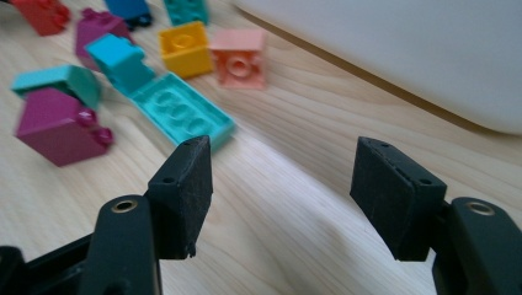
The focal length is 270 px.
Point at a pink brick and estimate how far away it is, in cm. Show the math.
Pixel: (238, 46)
Endpoints: (238, 30), (238, 87)
Span in pixels = 87 − 30 = 57 px
True span ≈ 3.5 cm
Depth = focal length × true span / span in pixels = 270 × 3.5 / 57 = 16.6 cm
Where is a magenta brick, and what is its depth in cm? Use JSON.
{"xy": [58, 129], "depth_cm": 13.3}
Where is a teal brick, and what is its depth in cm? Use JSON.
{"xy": [69, 78], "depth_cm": 15.4}
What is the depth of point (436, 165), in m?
0.135
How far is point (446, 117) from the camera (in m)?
0.151
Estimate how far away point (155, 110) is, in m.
0.164
